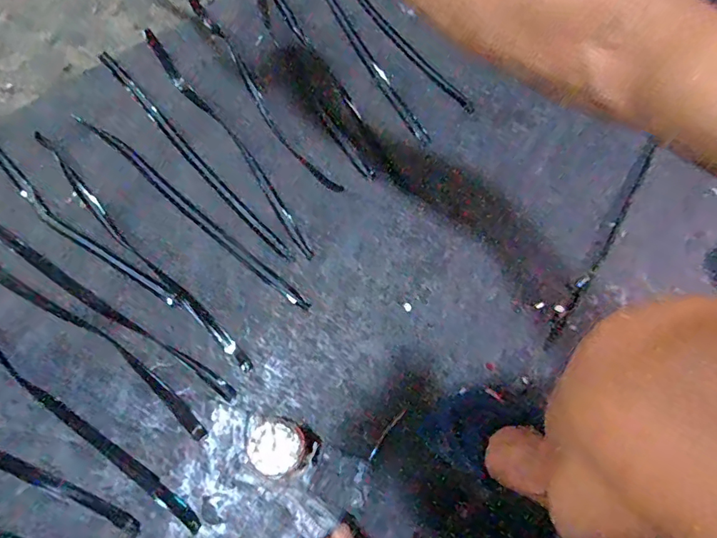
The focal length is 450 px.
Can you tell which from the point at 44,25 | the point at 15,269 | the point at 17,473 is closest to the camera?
the point at 17,473

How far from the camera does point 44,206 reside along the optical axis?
1.999 ft

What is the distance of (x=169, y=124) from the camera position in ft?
2.171

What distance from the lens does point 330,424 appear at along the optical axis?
57.7 centimetres

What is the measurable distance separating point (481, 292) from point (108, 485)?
1.746 ft

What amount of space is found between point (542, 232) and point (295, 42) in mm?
476

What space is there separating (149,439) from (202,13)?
0.665m

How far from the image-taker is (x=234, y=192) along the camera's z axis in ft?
2.121

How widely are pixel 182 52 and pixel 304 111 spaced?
221mm

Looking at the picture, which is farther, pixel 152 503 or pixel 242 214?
pixel 242 214

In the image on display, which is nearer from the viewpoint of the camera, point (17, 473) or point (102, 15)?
point (17, 473)

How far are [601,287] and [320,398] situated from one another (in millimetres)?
411

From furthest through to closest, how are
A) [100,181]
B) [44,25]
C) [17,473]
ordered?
[44,25] > [100,181] > [17,473]

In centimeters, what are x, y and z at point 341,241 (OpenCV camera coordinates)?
(-2.5, -3.9, 64.3)

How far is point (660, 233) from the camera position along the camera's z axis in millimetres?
645

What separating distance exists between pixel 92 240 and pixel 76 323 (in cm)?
11.6

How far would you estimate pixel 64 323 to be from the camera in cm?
55.7

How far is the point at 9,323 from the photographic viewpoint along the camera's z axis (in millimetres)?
545

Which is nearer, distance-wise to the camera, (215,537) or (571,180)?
(215,537)

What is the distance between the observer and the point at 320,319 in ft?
1.997

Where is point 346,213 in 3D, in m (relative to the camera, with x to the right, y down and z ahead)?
(-0.018, -0.081, 0.654)

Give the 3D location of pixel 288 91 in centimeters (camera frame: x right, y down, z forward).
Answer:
(-10.9, -27.4, 69.4)

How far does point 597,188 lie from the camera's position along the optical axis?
0.658m
